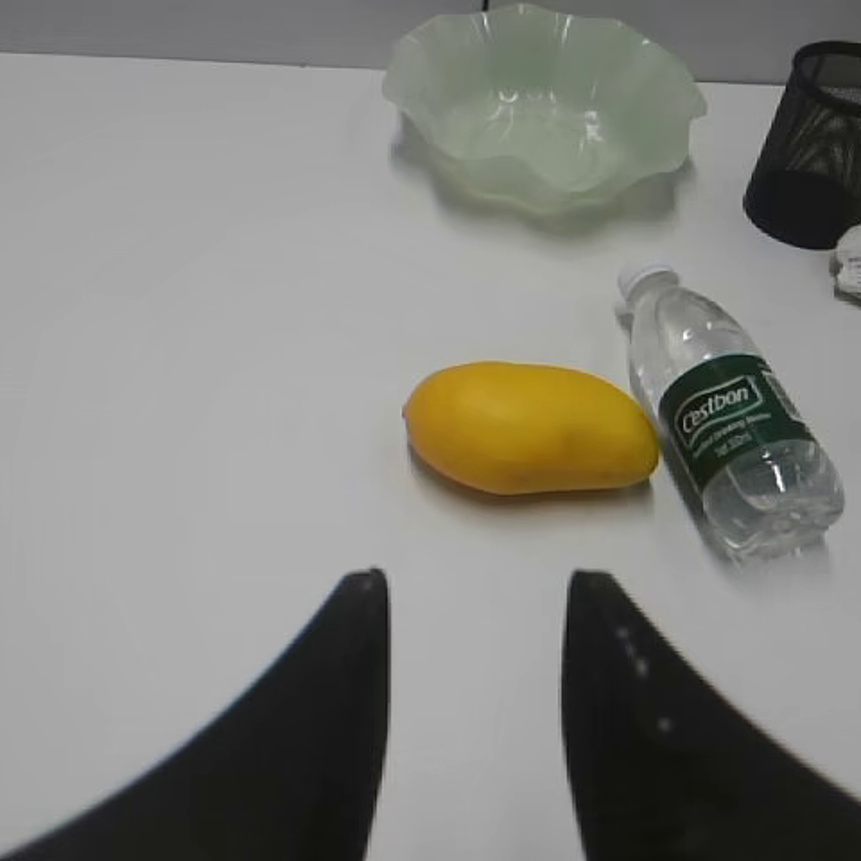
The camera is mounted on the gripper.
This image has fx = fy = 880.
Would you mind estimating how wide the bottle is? About 0.056 m.
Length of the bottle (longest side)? About 0.172 m.
